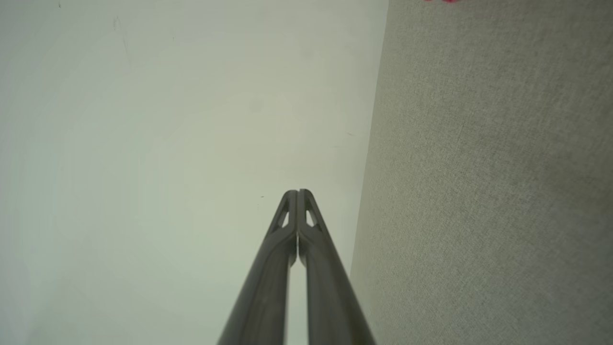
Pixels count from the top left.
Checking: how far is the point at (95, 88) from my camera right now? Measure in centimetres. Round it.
Roughly 37 centimetres
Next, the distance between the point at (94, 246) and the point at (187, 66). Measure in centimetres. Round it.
Roughly 42 centimetres
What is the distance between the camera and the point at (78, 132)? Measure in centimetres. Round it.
Roughly 40 centimetres
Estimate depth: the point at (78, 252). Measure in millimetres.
Roughly 482 millimetres
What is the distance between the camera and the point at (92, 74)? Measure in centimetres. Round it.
Roughly 36 centimetres
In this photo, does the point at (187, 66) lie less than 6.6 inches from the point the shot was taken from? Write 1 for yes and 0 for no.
0
